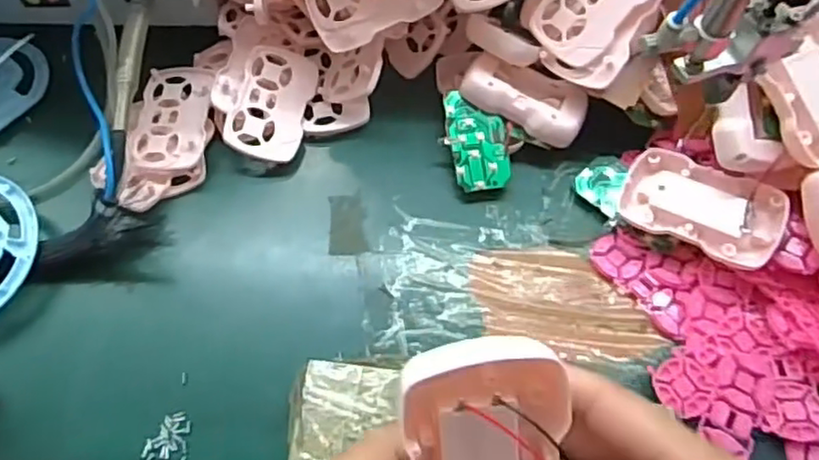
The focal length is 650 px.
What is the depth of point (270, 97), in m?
0.467
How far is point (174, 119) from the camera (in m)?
0.467
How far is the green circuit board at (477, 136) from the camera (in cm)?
45.2
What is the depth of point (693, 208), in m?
0.392
